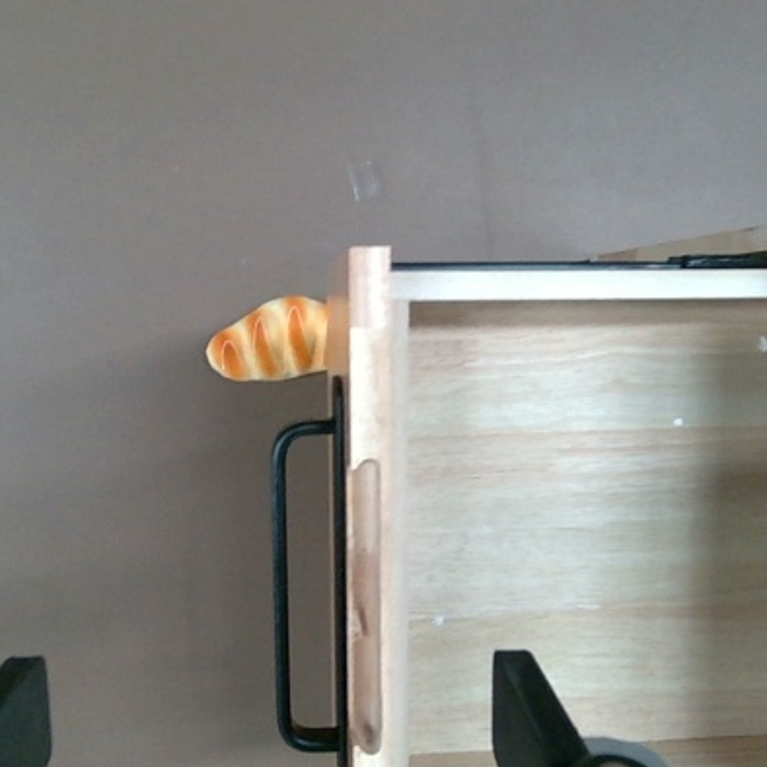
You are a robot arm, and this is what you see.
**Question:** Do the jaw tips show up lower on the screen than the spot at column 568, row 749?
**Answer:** No.

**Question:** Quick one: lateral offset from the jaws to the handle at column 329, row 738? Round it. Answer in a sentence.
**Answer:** The left-right offset of the handle at column 329, row 738 with respect to the end effector is 2 cm right.

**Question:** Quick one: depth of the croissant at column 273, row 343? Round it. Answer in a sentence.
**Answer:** Relative to the camera, the croissant at column 273, row 343 sits at a depth of 58 cm.

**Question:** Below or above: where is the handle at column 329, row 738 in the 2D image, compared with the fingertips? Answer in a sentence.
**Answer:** In the 2D image, the handle at column 329, row 738 is below the fingertips.

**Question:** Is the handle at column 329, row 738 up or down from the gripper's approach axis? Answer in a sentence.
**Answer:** In the gripper's frame, pointing straight at the handle at column 329, row 738 requires the gripper to move down.

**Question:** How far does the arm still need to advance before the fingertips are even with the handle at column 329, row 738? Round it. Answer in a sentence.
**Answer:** The approach-axis offset between the TCP and the handle at column 329, row 738 is 18 cm.

